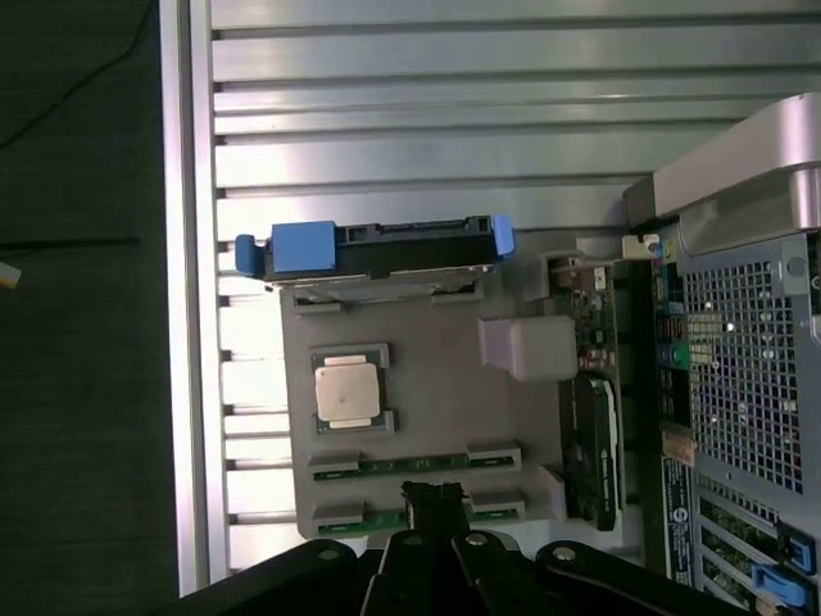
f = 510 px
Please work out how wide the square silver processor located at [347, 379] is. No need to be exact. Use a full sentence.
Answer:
To fit around the square silver processor located at [347, 379], the fingers should spread 4 centimetres.
